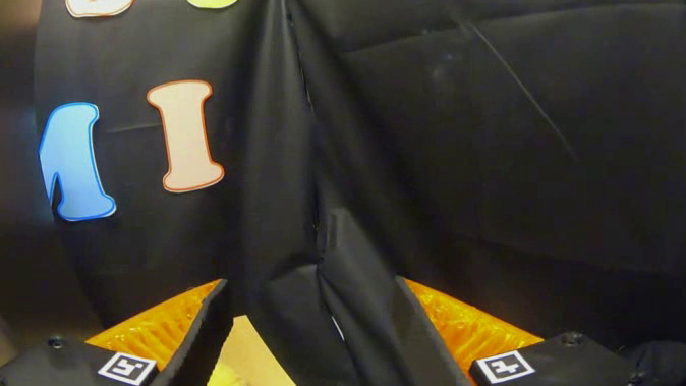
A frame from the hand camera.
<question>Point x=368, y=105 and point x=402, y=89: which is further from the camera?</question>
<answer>point x=368, y=105</answer>
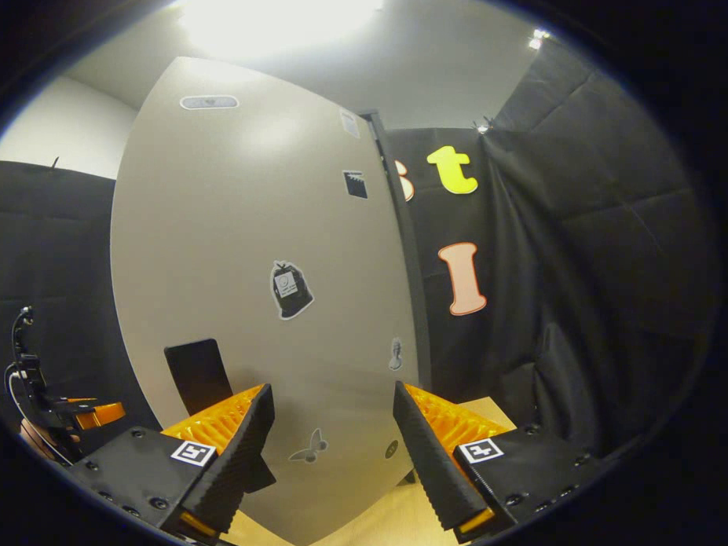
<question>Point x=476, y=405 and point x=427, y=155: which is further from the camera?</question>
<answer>point x=427, y=155</answer>
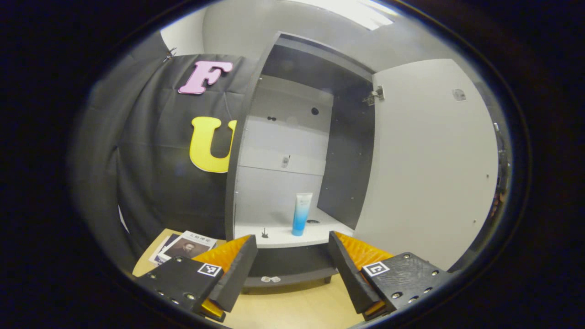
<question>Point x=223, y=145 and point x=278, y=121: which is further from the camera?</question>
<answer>point x=223, y=145</answer>
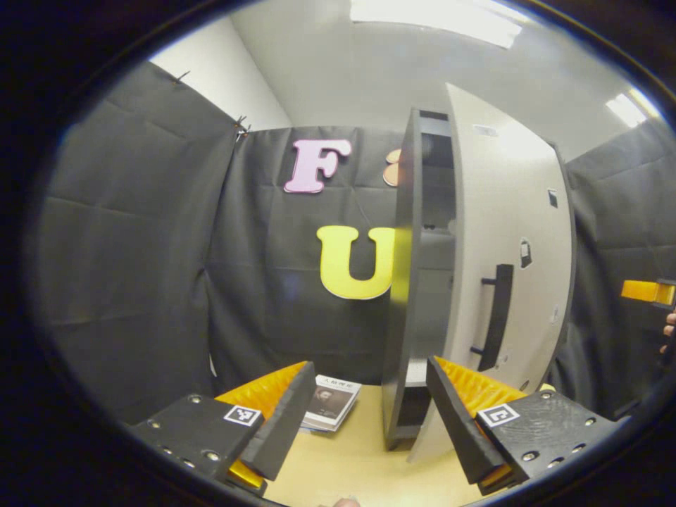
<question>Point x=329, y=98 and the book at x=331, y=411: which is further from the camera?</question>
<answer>point x=329, y=98</answer>
